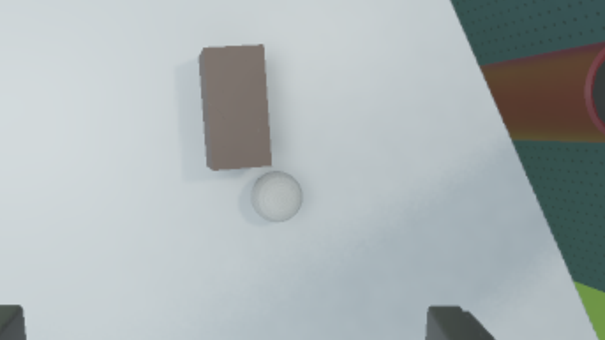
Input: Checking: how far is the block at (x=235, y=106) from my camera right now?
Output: 16 inches.
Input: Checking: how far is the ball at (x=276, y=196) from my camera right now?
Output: 17 inches.
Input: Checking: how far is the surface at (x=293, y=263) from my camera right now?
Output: 18 inches.
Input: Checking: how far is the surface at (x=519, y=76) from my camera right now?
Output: 23 inches.
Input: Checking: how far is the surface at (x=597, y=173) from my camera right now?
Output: 37 inches.
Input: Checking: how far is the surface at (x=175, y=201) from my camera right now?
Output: 17 inches.
